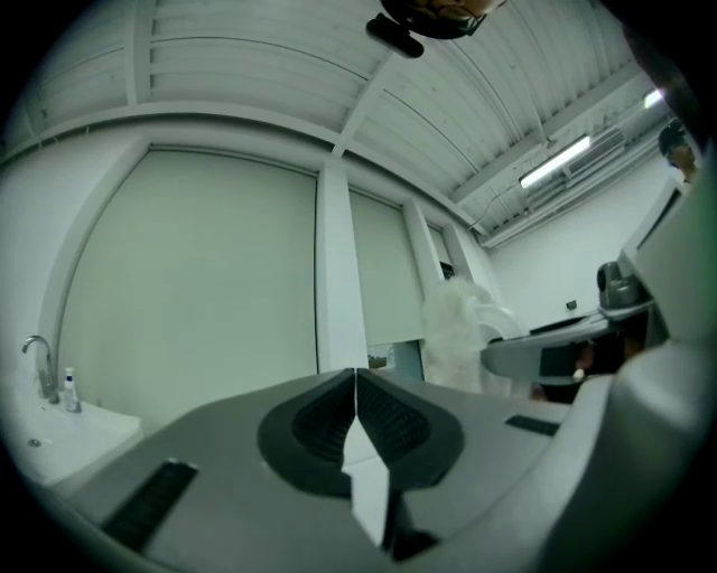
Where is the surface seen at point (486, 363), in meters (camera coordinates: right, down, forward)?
(0.110, 0.062, 0.116)

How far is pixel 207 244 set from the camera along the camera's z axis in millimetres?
742

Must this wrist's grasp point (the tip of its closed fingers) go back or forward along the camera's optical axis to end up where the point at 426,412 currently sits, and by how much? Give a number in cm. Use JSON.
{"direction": "back", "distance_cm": 5.4}

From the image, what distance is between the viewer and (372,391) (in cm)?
8.8

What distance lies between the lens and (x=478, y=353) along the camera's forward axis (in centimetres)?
12.1

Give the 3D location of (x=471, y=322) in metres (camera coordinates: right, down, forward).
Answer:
(0.102, 0.029, 0.132)

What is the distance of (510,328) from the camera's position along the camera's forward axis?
10.9 cm

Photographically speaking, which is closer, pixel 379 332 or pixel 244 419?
pixel 244 419

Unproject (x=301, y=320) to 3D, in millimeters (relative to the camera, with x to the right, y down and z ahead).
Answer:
(-303, 168, 910)

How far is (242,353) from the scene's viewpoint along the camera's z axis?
698 mm

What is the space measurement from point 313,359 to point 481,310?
2.934 ft

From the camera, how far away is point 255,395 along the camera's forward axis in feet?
0.213

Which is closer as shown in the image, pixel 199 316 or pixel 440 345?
pixel 440 345

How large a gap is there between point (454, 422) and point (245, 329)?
3.017 ft

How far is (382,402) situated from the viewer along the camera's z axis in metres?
0.079

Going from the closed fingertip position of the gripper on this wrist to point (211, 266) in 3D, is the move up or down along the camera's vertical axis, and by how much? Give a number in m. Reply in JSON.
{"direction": "up", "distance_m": 0.180}

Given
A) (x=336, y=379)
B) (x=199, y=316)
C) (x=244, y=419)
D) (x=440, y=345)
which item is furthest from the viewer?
(x=199, y=316)

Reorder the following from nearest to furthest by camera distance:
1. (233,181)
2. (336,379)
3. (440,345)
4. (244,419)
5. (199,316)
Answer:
1. (244,419)
2. (336,379)
3. (440,345)
4. (199,316)
5. (233,181)

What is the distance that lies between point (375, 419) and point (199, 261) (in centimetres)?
106.8

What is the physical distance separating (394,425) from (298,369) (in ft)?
2.893

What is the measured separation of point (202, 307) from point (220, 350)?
0.233 m

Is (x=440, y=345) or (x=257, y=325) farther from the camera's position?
(x=257, y=325)

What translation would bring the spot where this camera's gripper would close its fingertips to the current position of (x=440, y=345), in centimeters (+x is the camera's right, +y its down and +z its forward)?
(6.4, -0.7, 2.2)

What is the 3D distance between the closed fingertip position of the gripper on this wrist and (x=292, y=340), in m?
0.845

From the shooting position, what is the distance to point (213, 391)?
557 mm

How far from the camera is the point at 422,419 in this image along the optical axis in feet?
0.178

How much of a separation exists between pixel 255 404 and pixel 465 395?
0.306ft
